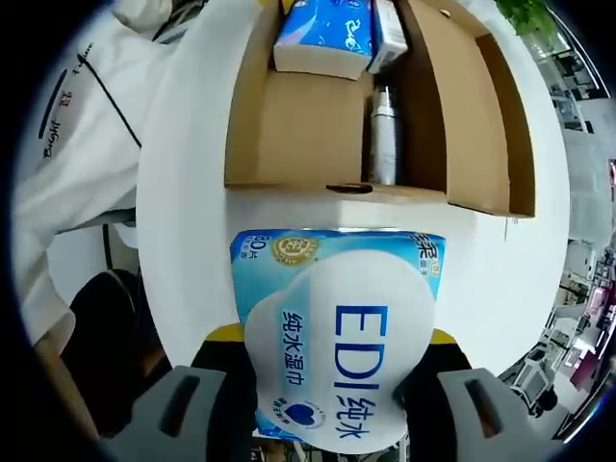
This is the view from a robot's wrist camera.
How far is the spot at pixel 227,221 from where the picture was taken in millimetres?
214 millimeters.
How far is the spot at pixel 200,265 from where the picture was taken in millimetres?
209 millimeters.
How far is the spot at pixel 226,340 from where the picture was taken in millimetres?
74 millimeters.
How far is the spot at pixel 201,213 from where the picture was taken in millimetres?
205 millimeters.
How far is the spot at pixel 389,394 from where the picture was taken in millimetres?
61 millimeters.
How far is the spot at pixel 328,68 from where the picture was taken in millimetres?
191 millimeters.
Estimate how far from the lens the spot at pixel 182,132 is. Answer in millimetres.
185 millimeters.
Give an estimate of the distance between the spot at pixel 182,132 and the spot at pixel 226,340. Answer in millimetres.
248 millimeters.
